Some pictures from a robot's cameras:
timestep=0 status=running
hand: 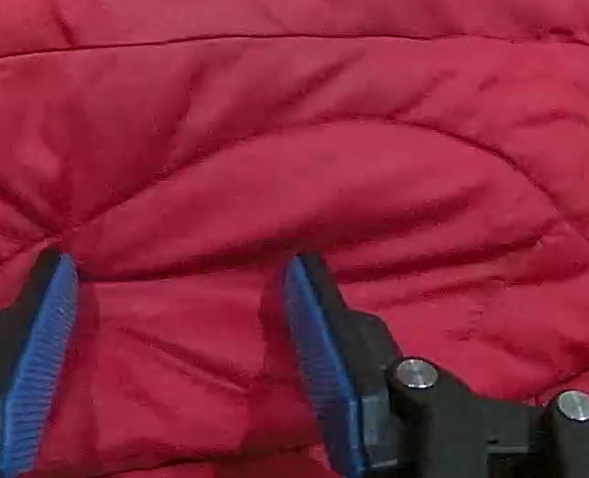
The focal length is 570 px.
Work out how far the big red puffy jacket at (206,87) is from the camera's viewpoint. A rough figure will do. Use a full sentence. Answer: The camera sees the big red puffy jacket at (206,87) at a depth of 113 millimeters.
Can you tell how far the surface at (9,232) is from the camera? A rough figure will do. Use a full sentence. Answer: The surface at (9,232) is at a depth of 105 millimeters.
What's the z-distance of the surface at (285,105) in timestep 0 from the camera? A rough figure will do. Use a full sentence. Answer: The image puts the surface at (285,105) in timestep 0 at a depth of 122 millimeters.
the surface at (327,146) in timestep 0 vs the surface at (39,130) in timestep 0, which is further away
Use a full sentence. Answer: Of the surface at (327,146) in timestep 0 and the surface at (39,130) in timestep 0, the more distant from the viewpoint is the surface at (327,146) in timestep 0.
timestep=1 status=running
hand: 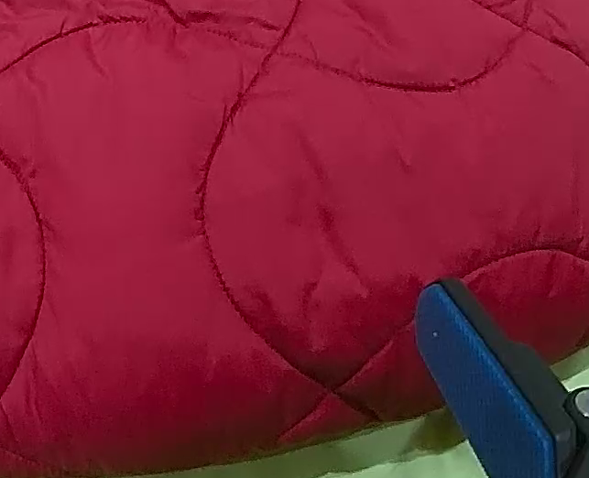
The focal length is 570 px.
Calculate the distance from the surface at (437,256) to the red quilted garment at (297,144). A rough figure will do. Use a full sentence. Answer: The distance of the surface at (437,256) from the red quilted garment at (297,144) is about 66 millimeters.
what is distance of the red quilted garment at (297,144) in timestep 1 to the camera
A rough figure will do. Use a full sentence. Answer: The red quilted garment at (297,144) in timestep 1 is at a depth of 205 millimeters.
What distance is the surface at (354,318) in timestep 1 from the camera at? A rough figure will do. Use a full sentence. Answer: The distance from the camera to the surface at (354,318) in timestep 1 is 196 millimeters.
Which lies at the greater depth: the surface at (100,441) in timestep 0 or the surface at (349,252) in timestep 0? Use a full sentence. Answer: From the camera's viewpoint, the farther of the surface at (100,441) in timestep 0 and the surface at (349,252) in timestep 0 is the surface at (349,252) in timestep 0.
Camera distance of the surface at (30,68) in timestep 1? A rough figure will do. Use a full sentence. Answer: Looking through the camera, the surface at (30,68) in timestep 1 is about 214 millimeters away.
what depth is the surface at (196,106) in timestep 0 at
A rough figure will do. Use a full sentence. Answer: From the lens, the surface at (196,106) in timestep 0 is about 113 millimeters away.
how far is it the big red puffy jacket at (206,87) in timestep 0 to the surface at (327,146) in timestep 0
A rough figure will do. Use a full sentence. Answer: The segment joining the big red puffy jacket at (206,87) in timestep 0 and the surface at (327,146) in timestep 0 has a length of 30 millimeters.
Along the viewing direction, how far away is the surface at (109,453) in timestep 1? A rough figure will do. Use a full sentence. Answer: The surface at (109,453) in timestep 1 sits 190 millimeters from the camera.
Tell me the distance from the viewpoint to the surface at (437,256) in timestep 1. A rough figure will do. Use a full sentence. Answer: From where the picture was taken, the surface at (437,256) in timestep 1 is about 202 millimeters away.
